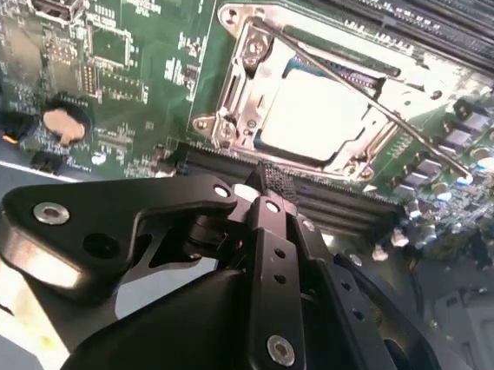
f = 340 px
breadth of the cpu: 0.043 metres
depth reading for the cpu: 0.153 metres
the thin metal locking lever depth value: 0.156 metres
